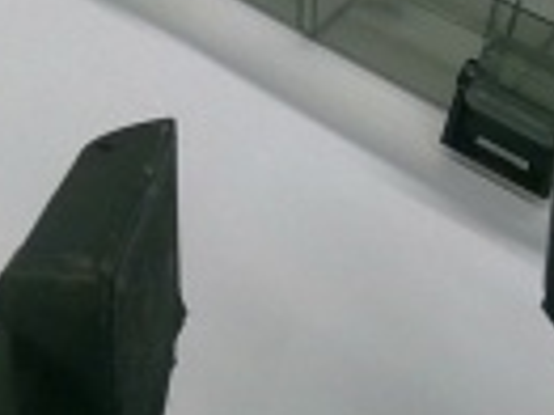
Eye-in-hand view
Less than 38 cm from the camera: is that where the spot at <340, 366> is? (yes/no)
Answer:
Yes
Does the spot at <526, 27> fall at a range of less than 40 cm from the camera? (yes/no)
Answer:
Yes
How far does the spot at <27, 99> lie from the point of view of this shot?
Answer:
Roughly 21.8 cm
what is distance of the spot at <522, 235> to the camera
Answer:
Roughly 19.8 cm
please estimate depth for the spot at <378, 379>
Answer:
Roughly 17.9 cm
